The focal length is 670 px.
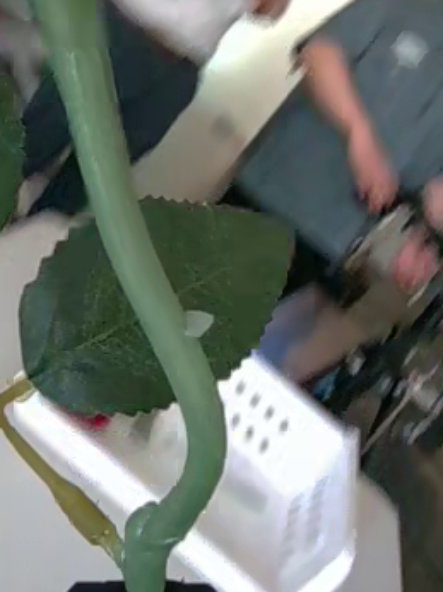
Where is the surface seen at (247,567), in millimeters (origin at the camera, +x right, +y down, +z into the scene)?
(26, 294, 745)

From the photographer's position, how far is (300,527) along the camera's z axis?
2.642ft

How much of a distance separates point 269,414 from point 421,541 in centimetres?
222.0

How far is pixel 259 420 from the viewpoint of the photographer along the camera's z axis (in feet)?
3.01

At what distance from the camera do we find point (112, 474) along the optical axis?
2.208 ft

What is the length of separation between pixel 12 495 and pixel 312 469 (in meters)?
0.42

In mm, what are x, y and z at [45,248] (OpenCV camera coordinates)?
(-263, -71, 982)

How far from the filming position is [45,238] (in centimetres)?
100.5

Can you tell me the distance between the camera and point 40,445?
680mm

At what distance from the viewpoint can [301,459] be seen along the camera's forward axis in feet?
2.99

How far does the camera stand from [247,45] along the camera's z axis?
14.514ft

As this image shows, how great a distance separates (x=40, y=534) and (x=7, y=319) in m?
0.29

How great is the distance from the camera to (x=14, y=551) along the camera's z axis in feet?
1.86

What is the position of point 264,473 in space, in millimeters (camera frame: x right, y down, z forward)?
(54, 232, 904)

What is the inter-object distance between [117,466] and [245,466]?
26.0 cm

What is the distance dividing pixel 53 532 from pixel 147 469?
6.33 inches

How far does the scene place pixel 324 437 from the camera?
2.966ft
